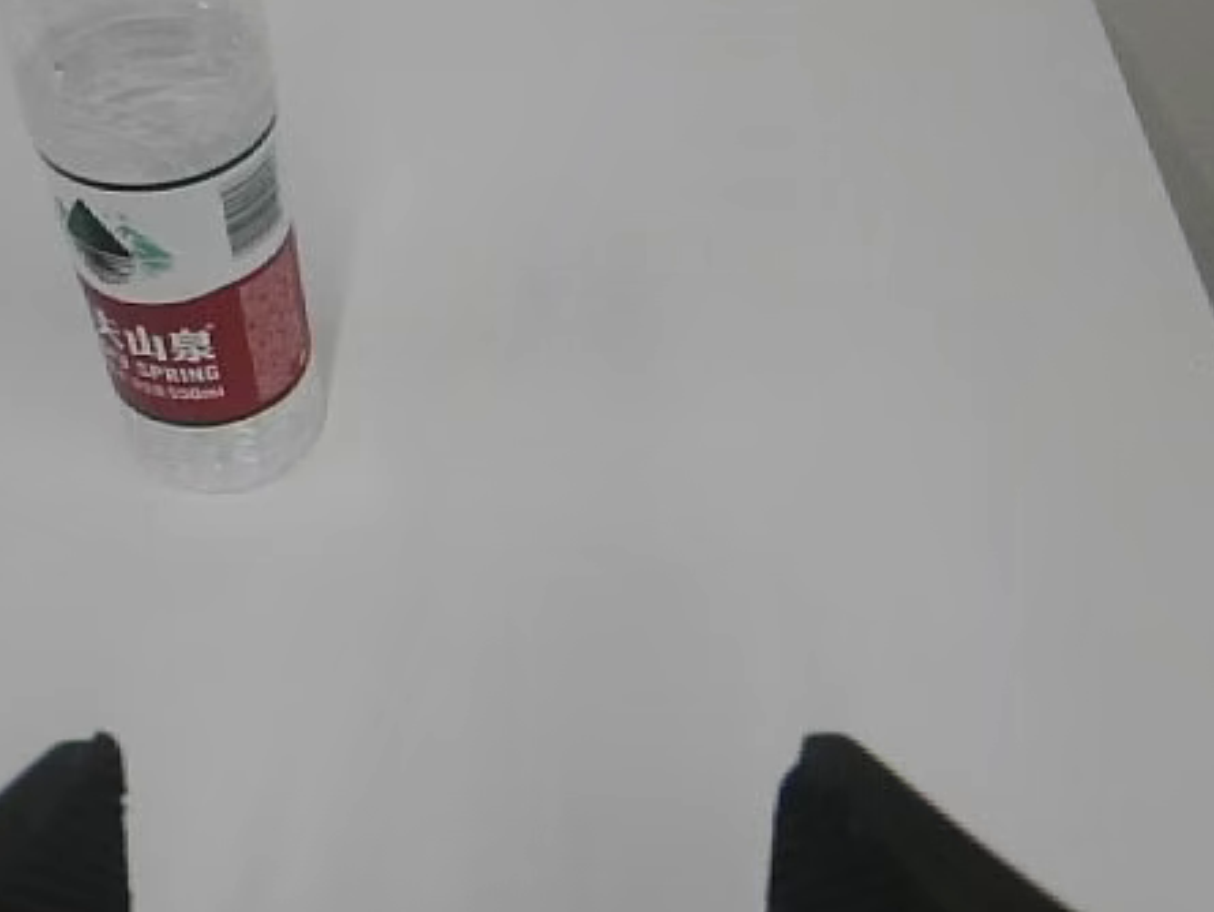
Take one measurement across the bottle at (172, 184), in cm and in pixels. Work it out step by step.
Physical span ≈ 5.7 cm
Opposite edges: (55, 205), (275, 166)
Span in pixels = sqrt((275 - 55)^2 + (205 - 166)^2) = 223 px
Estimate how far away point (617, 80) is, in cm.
55.4
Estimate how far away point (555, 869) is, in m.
0.345
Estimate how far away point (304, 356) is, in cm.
40.7
